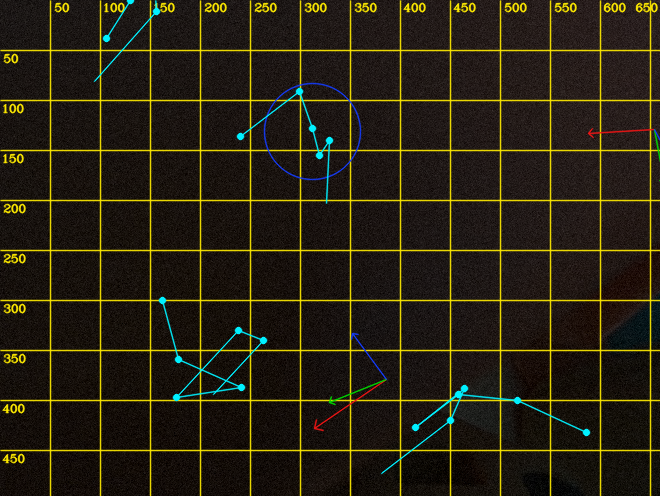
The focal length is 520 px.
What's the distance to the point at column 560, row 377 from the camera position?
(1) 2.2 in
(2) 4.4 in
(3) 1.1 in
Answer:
2
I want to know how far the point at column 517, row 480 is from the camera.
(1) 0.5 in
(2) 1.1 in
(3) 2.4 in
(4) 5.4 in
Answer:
3
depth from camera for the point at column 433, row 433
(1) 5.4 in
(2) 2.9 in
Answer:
2
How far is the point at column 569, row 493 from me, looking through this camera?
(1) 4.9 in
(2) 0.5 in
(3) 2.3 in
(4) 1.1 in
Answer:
3
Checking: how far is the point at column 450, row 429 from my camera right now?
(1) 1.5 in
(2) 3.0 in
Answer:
2
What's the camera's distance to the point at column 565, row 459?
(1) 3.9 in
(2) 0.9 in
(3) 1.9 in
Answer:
1
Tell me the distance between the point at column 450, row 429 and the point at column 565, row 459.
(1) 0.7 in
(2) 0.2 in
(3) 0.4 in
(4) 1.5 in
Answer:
4
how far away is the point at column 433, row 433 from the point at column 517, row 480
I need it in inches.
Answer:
0.6 in
